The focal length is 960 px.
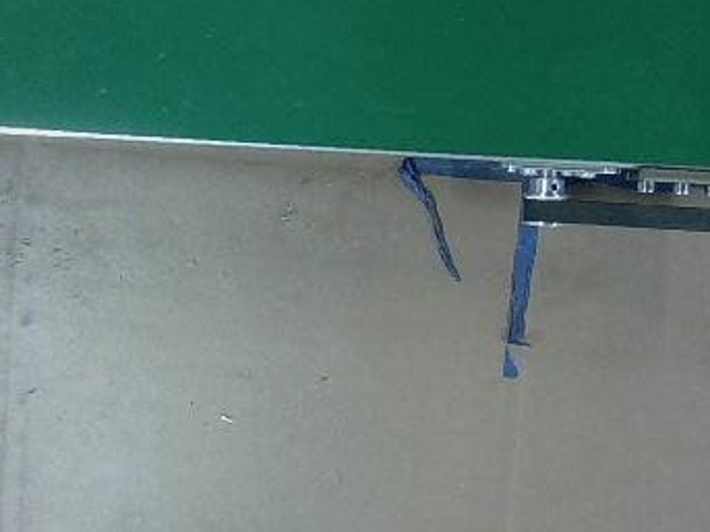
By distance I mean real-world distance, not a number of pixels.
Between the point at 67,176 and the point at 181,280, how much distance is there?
0.075 m

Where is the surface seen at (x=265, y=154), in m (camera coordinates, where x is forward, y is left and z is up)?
(0.475, 0.044, 0.055)

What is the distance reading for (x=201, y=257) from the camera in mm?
480

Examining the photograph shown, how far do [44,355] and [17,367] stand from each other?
0.050ft

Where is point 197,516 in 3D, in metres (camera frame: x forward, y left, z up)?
(0.490, 0.080, -0.127)

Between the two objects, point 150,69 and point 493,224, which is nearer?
point 150,69

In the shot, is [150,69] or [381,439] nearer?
[150,69]

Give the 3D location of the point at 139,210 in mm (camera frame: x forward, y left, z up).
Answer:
(480, 106, 28)

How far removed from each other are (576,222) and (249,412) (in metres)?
0.188

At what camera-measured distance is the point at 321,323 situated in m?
0.479

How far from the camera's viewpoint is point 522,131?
397mm

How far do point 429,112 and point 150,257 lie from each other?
0.548ft

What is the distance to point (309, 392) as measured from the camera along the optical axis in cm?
48.3

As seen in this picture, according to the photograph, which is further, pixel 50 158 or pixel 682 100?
pixel 50 158

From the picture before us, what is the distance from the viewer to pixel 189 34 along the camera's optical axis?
1.316ft

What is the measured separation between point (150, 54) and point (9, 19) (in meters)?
0.060

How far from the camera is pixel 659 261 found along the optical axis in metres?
0.469

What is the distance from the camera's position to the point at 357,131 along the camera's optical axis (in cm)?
40.0

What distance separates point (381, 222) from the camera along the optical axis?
18.66 inches

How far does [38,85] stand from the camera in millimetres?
406

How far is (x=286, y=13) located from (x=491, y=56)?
0.283ft
